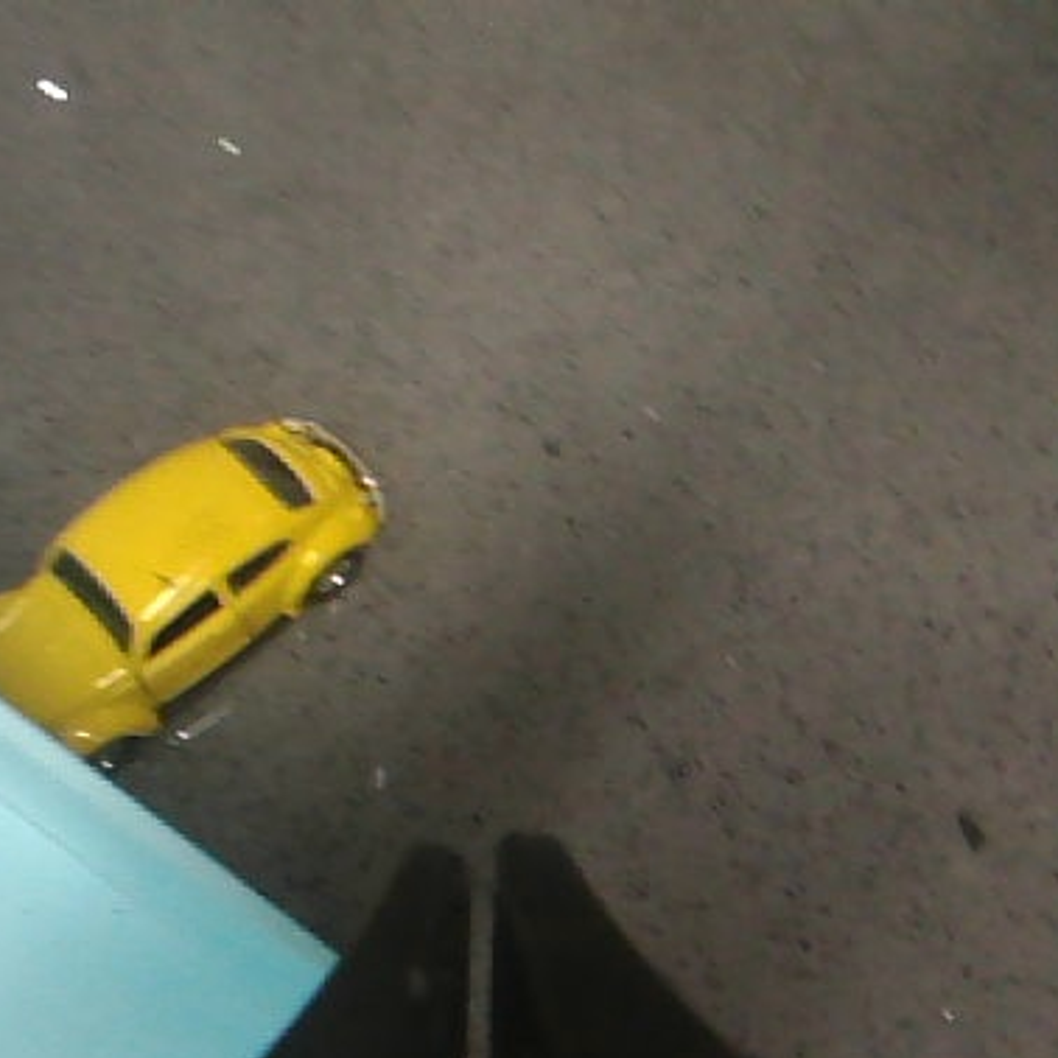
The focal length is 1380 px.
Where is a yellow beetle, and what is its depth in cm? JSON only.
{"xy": [250, 524], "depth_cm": 30.5}
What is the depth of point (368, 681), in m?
0.327
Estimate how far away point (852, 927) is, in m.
0.306
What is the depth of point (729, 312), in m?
0.370
